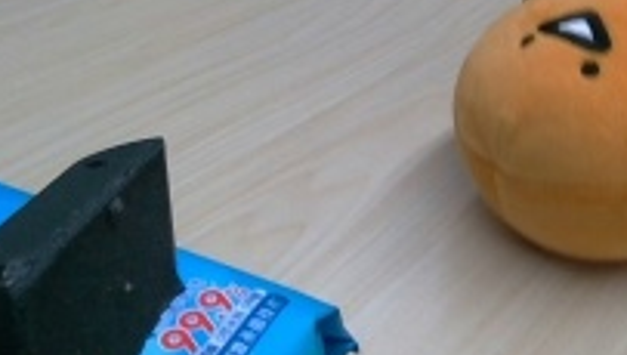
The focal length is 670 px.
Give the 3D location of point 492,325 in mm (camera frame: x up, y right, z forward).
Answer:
(-53, 65, 240)

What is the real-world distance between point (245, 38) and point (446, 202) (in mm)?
187

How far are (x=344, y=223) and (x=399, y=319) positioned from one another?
5.4 cm

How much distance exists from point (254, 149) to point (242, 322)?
0.173 m

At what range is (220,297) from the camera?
0.553 feet

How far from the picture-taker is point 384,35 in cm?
41.4

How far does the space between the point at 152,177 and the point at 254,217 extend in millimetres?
200

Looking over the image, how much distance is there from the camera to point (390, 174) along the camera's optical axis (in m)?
0.308

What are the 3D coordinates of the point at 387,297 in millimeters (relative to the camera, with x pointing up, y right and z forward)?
(-45, 28, 253)

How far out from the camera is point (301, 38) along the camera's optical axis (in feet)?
1.361

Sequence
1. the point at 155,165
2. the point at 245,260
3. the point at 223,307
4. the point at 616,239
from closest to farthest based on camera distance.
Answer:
the point at 155,165
the point at 223,307
the point at 616,239
the point at 245,260

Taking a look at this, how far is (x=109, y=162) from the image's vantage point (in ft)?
0.296

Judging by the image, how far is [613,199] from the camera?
8.59 inches

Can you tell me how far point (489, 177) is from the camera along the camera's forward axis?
0.801ft

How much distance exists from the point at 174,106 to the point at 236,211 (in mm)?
92

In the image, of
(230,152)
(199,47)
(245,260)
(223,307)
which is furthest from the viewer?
(199,47)

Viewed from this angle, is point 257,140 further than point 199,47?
No

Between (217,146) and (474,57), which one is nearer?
(474,57)

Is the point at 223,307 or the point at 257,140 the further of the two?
the point at 257,140

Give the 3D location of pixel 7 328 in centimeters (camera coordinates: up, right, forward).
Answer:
(-1.4, -2.8, 6.6)

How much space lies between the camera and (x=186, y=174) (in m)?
0.315

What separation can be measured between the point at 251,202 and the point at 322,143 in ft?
0.170

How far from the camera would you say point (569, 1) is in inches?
8.79
